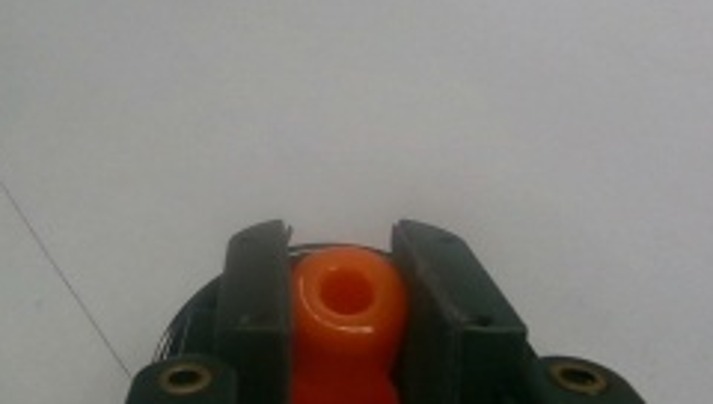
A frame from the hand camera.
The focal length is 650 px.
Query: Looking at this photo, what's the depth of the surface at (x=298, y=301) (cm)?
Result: 9.2
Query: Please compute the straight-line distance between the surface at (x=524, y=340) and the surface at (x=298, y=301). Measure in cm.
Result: 3.2
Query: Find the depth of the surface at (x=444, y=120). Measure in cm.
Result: 19.7
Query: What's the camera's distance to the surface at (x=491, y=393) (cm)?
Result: 7.5
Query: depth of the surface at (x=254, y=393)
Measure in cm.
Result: 7.2
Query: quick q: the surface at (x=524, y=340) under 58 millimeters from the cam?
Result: No.
